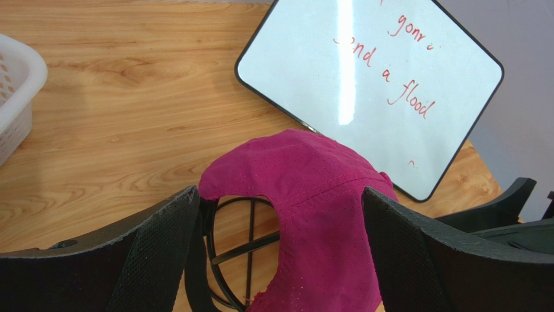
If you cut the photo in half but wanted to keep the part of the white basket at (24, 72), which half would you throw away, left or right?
right
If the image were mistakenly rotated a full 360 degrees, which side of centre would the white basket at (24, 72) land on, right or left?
left
